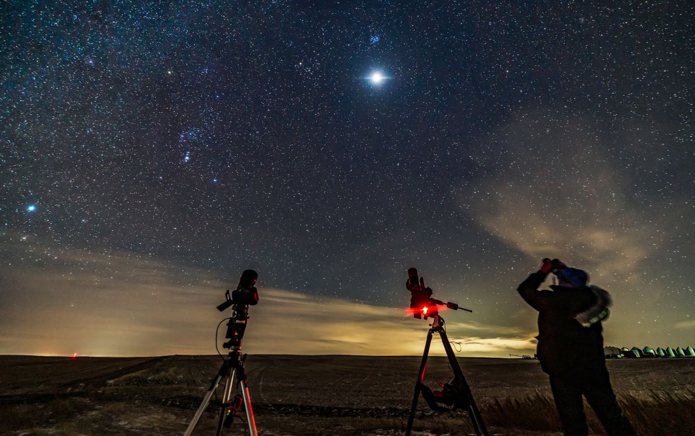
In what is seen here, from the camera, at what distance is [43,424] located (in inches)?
269

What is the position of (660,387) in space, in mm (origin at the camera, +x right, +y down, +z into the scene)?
(13065, 7083, 13812)

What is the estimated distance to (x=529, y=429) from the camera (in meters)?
6.55

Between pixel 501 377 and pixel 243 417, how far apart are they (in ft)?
82.4

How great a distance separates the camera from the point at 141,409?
914 centimetres

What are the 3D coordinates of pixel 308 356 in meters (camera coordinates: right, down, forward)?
(-6.58, 23.76, 56.56)

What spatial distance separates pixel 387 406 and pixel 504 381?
57.5ft

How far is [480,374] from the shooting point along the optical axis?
97.7 ft

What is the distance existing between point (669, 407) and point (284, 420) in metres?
8.06

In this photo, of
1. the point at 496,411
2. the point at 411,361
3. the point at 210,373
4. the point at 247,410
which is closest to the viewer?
the point at 247,410

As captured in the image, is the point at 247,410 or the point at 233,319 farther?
the point at 233,319

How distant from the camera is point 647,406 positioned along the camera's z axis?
622 cm

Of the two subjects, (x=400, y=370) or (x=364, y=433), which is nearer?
(x=364, y=433)

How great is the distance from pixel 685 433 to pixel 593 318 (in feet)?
14.6

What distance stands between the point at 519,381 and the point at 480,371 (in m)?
10.5

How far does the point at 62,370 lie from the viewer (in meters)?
27.7

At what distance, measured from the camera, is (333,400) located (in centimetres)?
1234

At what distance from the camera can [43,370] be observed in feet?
89.9

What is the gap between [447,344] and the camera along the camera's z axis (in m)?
3.59

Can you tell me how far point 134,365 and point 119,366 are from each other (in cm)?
176

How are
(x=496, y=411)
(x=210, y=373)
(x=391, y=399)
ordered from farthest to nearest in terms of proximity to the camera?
(x=210, y=373) → (x=391, y=399) → (x=496, y=411)

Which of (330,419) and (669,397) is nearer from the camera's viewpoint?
(669,397)

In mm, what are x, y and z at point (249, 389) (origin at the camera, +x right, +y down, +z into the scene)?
(-5006, 8771, 16875)
